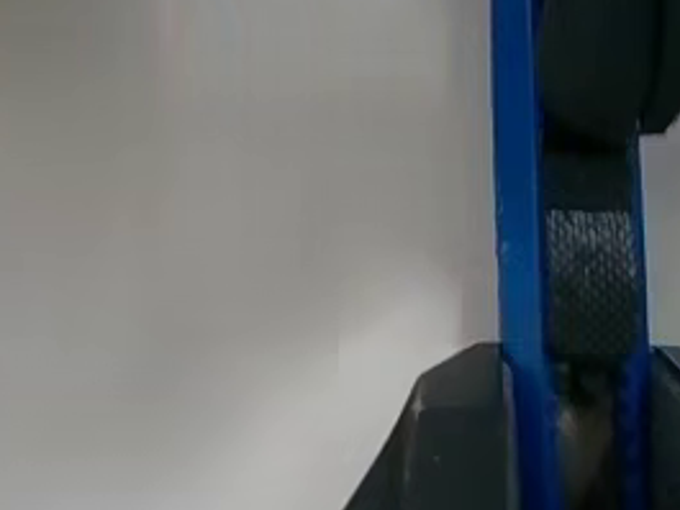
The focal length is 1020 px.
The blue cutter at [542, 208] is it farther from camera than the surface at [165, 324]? No.
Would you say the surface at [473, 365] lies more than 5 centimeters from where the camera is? Yes.
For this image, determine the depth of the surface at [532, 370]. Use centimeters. About 9.2 centimeters.
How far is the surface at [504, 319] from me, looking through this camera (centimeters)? Around 9.8 centimeters.
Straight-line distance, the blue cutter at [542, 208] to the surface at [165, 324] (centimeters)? It comes to 4.6 centimeters.
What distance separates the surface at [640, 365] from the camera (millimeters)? The depth is 92 millimeters.
